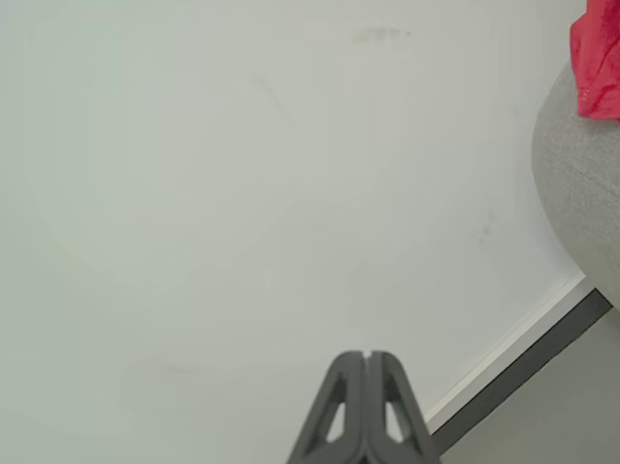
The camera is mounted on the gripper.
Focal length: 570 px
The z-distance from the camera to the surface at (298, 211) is 61.2 centimetres.
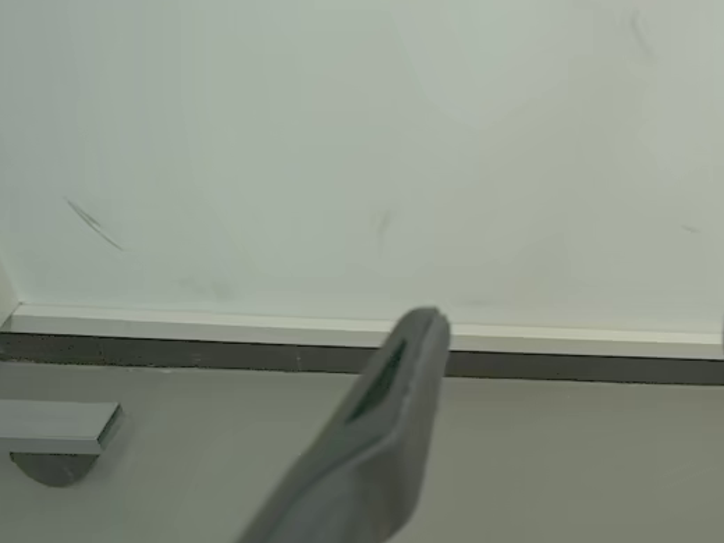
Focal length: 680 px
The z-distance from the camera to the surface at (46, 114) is 65.2 centimetres.
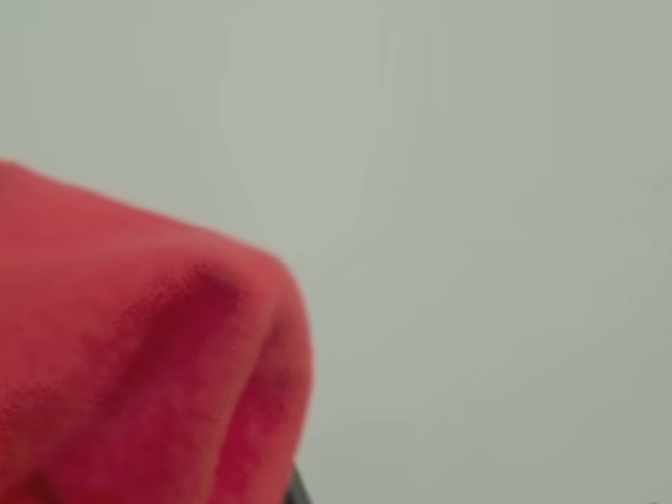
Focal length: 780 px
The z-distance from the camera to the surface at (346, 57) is 41.2 centimetres.
